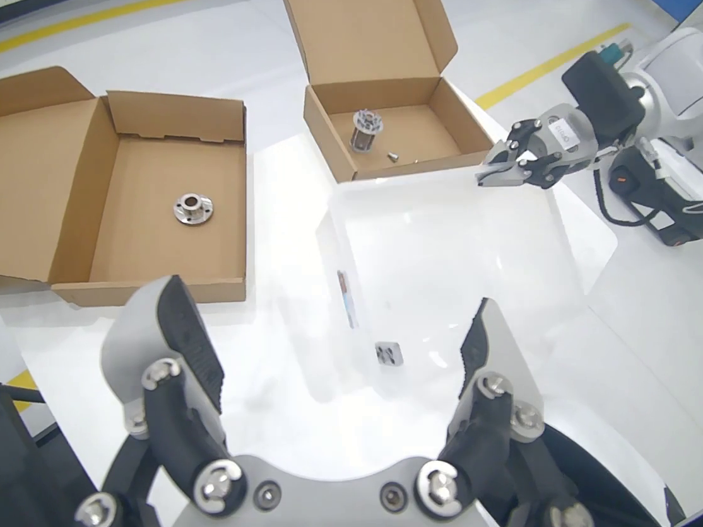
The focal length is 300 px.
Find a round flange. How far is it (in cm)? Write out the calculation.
Position in the image: (191, 209)
Edges: (173, 208), (212, 208)
Size in pixels = 212 - 173 = 39 px
Physical size ~ 5.8 cm
Distance = focal length * physical size / size in pixels = 300 * 5.8 / 39 = 44.6 cm
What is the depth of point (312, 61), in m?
0.50
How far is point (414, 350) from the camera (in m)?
0.45
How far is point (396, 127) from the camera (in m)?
0.64
